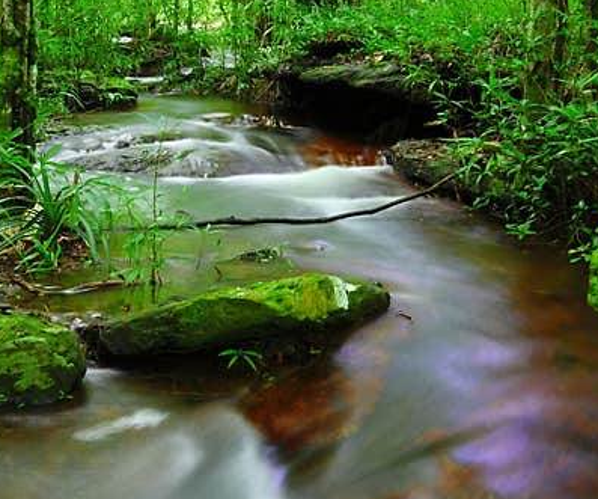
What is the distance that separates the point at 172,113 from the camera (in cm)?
1011

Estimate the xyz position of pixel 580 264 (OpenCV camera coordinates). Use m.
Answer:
(1.54, 0.09, 4.98)

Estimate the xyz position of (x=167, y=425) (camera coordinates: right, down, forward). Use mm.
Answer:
(-506, 680, 3302)

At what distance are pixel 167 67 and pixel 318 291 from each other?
33.5 ft

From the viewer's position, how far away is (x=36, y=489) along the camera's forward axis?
2824 mm

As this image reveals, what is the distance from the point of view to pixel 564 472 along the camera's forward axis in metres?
3.01

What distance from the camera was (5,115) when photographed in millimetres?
4940

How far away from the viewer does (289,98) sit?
33.0 ft

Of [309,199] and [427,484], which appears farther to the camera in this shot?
[309,199]

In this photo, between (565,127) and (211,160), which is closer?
(565,127)

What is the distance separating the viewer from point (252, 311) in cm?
377

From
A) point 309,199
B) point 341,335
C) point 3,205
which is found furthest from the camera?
point 309,199

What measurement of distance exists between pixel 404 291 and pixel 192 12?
36.2 ft

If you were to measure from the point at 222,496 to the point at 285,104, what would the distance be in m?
7.59

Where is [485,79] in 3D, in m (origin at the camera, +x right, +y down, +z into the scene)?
(1.37, -1.25, 6.73)

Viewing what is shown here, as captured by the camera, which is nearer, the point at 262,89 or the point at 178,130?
the point at 178,130

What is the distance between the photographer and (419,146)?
291 inches

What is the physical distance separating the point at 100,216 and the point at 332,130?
4761mm

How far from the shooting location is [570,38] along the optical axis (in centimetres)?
538

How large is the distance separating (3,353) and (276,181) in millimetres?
4333

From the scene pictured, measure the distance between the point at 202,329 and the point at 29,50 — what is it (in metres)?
2.22

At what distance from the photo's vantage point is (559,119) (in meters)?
5.21

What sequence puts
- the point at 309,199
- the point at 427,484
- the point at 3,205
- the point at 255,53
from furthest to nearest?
the point at 255,53 > the point at 309,199 > the point at 3,205 > the point at 427,484
